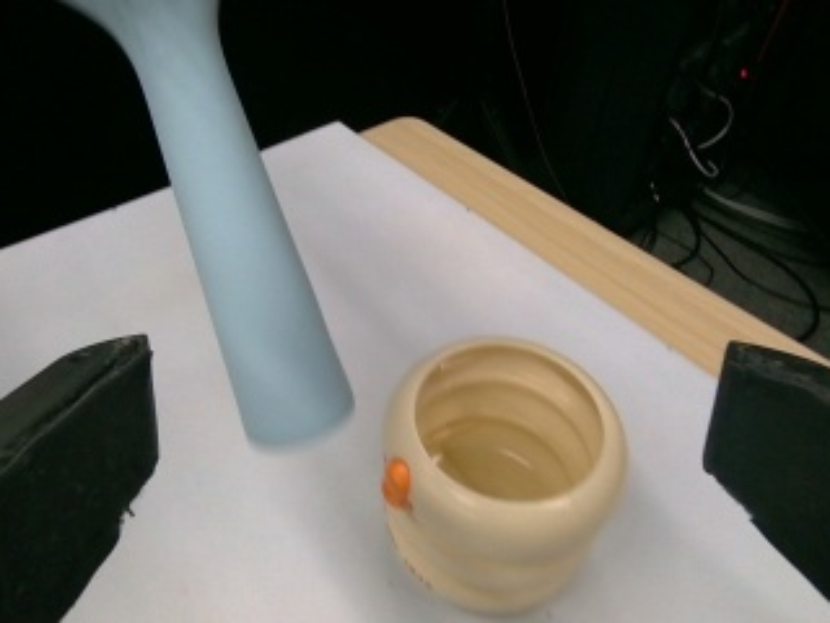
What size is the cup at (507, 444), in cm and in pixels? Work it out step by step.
Physical span: about 12.1 cm
Edge pixels: (435, 590), (553, 353)
Span in the image = sqrt((553 - 435)^2 + (590 - 353)^2) = 265 px
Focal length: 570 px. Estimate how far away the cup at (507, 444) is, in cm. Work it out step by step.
Depth = focal length * physical span / span in the image = 570 * 12.1 / 265 = 26.0 cm
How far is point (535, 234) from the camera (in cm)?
49.5
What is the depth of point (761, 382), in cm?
7.6
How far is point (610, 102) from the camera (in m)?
1.324
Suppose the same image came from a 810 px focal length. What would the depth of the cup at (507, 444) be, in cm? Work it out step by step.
Depth = focal length * physical span / span in the image = 810 * 12.1 / 265 = 37.0 cm
